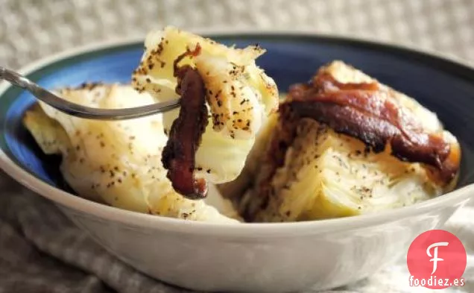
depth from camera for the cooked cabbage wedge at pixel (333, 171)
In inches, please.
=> 15.3
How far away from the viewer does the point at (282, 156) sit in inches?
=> 16.8
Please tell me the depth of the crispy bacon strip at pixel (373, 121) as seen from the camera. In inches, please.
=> 15.7
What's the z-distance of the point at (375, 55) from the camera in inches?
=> 19.2
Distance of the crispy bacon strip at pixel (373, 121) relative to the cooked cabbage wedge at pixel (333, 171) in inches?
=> 1.1
